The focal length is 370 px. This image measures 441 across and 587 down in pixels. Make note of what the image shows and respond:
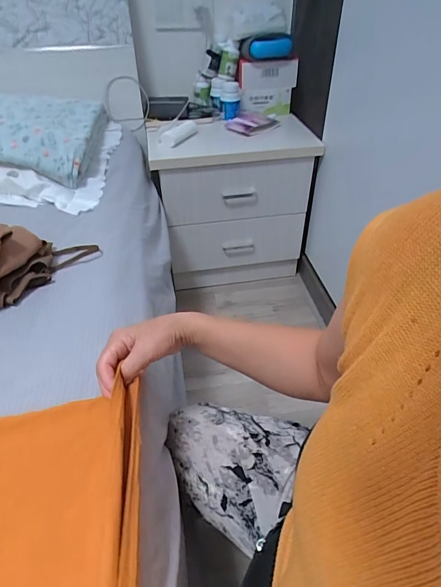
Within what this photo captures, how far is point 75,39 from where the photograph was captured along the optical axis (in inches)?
39.81

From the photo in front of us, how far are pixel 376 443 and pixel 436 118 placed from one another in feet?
4.203

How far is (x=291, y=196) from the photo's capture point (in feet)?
3.686

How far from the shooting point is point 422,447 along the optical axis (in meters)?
0.200

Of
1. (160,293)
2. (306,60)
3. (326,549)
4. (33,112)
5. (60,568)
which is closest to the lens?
(326,549)

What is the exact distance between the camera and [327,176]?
112.5cm

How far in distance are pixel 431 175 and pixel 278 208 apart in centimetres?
59.2

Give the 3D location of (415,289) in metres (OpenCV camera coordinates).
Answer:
(0.119, -0.003, 0.227)

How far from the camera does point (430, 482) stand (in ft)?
0.620

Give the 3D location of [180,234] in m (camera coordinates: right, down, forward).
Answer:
(-0.124, -0.181, 1.141)

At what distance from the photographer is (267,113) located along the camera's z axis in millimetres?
1169

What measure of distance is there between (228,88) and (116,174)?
0.481 meters

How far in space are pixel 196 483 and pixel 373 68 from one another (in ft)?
3.468

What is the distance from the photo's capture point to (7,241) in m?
0.548

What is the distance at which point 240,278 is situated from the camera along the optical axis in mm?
1316

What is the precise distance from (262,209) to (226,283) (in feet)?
1.015

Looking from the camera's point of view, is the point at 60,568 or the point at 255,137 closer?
the point at 60,568

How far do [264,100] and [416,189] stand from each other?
0.614 meters

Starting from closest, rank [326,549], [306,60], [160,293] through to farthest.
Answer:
[326,549], [160,293], [306,60]

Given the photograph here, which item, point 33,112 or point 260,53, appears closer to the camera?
point 33,112

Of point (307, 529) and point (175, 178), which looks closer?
point (307, 529)

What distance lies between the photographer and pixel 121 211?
78.5cm

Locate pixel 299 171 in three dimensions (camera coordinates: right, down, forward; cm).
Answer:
(22.6, -34.9, 106.3)
